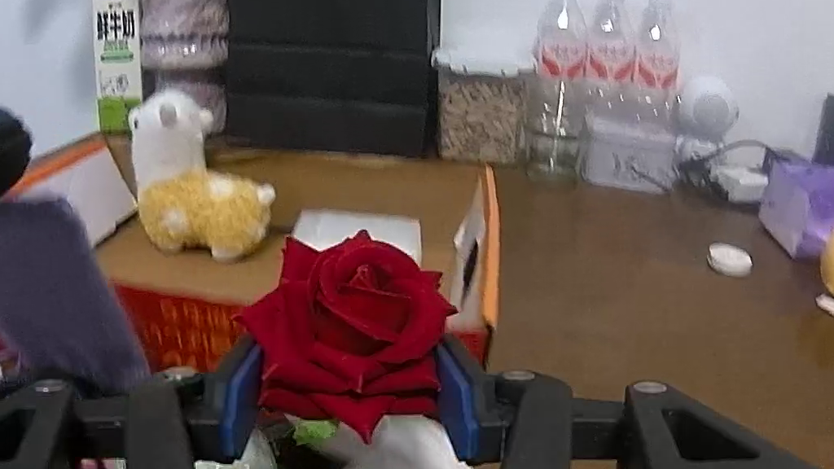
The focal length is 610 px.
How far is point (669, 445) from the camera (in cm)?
6.8
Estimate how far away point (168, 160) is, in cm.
43.5
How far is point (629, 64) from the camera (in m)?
0.678
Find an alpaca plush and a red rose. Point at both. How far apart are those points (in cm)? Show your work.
Alpaca plush: at (192, 206), depth ≈ 43.7 cm
Red rose: at (350, 327), depth ≈ 13.0 cm
Gap in the image plane ≈ 11.8 cm
Depth gap = 43.7 - 13.0 = 30.7 cm
Distance = √(gap in the image plane² + depth gap²) = √(11.8² + 30.7²) = 32.9 cm
